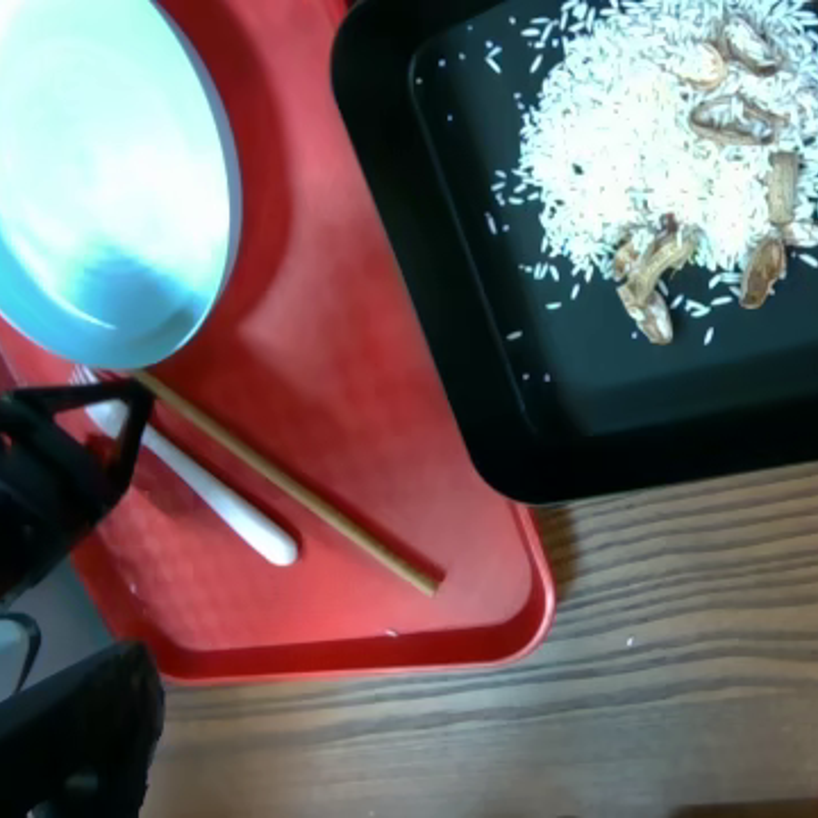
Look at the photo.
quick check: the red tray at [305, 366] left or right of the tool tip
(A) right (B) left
B
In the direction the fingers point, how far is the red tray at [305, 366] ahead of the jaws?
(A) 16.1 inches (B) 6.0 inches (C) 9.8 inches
C
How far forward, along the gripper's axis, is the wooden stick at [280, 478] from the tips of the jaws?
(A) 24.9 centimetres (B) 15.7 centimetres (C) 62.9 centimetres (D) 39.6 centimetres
A
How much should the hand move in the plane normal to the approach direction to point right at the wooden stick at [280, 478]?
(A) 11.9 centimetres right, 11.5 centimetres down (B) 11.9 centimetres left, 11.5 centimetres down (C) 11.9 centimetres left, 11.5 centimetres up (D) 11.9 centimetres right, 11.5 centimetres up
B
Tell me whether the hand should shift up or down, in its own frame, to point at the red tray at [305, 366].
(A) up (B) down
B
